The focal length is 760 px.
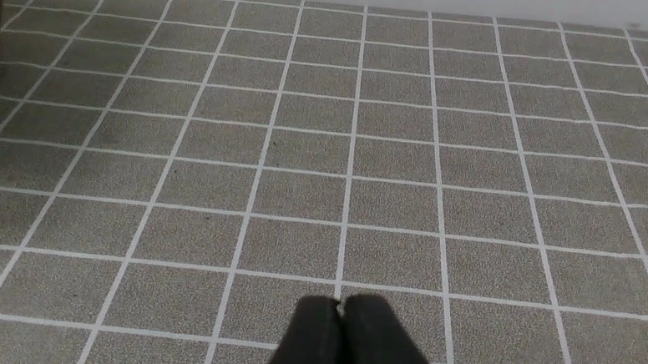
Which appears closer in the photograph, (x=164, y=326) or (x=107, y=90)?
(x=164, y=326)

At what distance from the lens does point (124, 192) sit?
41.8 centimetres

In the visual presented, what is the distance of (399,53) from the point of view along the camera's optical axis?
0.572 meters

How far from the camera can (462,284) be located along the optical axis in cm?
38.6

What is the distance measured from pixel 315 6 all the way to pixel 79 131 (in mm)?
245

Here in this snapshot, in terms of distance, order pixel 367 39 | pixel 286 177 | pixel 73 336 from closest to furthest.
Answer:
pixel 73 336, pixel 286 177, pixel 367 39

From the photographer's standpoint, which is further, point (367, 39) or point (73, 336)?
point (367, 39)

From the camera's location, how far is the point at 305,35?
58.1 centimetres

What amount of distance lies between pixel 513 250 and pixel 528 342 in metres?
0.064

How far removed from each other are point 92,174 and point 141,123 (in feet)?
0.184

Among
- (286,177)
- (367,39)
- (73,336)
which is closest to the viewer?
(73,336)

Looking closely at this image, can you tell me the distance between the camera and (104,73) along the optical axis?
51.4cm

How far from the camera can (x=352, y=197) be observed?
1.423 feet

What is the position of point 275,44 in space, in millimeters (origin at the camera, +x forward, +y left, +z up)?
(567, 36, 104)

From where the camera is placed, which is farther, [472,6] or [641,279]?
[472,6]

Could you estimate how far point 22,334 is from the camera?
337mm

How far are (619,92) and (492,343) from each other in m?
0.278

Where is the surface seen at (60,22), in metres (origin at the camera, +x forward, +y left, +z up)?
(0.564, 0.197, 0.119)

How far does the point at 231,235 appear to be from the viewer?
399 millimetres

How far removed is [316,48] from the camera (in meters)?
0.568

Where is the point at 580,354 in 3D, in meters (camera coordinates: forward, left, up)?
(0.358, -0.119, -0.080)

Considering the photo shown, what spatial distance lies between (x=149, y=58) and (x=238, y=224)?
0.189 metres

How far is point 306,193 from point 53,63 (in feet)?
0.702
